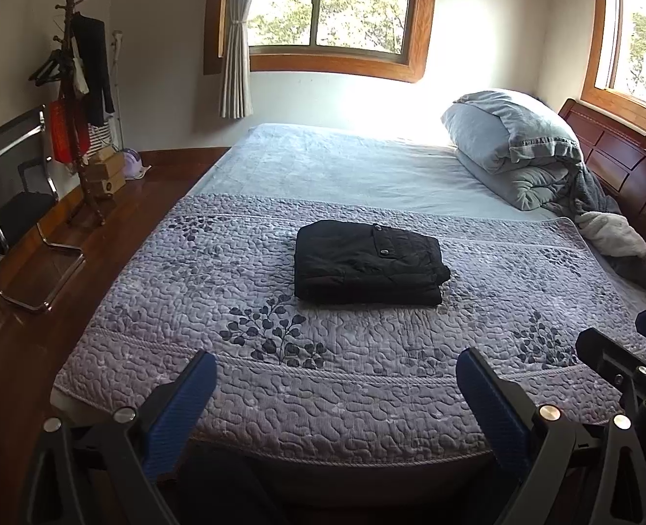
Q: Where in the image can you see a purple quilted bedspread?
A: column 287, row 372
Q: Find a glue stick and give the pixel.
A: No glue stick in view.
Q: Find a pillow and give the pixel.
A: column 512, row 143
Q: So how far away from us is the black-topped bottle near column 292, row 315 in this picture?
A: Not in this picture.
